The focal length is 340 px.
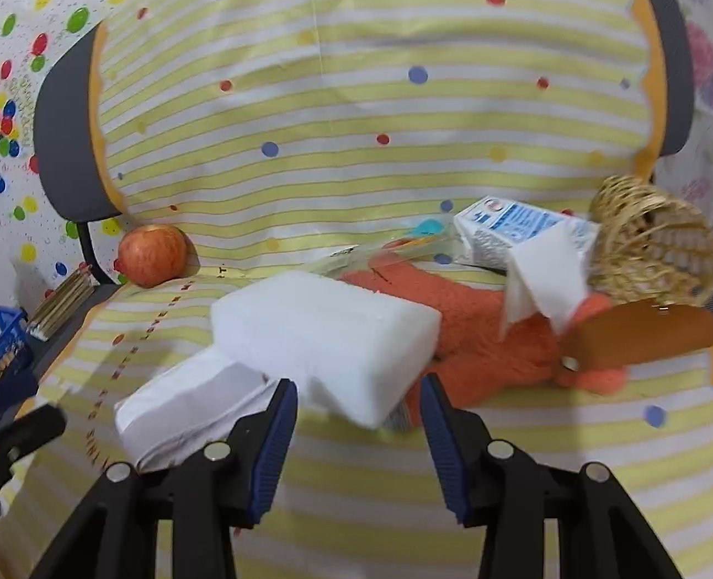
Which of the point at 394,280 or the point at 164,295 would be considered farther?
the point at 164,295

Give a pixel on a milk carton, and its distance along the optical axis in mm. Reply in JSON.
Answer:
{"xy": [516, 227], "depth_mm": 233}

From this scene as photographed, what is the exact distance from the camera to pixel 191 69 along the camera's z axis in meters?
0.23

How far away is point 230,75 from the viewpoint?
226mm

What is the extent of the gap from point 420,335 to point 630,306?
0.455 ft

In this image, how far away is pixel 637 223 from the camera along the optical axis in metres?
0.15

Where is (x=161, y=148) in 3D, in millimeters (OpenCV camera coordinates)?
(-189, -139, 271)

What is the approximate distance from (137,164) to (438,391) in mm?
357

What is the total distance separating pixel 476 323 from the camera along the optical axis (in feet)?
0.61

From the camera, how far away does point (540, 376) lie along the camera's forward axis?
0.496ft

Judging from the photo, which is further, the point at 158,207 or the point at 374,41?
the point at 158,207

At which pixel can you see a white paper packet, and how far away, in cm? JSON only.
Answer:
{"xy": [191, 406], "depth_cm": 15.5}

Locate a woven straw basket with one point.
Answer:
(655, 241)

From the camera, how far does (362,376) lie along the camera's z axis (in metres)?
0.12

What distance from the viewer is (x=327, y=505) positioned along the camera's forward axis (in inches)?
4.82

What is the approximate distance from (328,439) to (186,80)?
0.30 metres

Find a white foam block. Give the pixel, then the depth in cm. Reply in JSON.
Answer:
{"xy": [324, 330], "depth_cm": 13.4}

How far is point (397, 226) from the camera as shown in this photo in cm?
30.4

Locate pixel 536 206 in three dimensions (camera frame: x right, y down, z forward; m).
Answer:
(0.162, -0.076, 0.270)

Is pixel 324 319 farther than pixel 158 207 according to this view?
No

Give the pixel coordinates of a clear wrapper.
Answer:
(385, 252)

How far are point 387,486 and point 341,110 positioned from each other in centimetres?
25.3

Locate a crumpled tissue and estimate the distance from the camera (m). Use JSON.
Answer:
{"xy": [545, 277], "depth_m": 0.137}
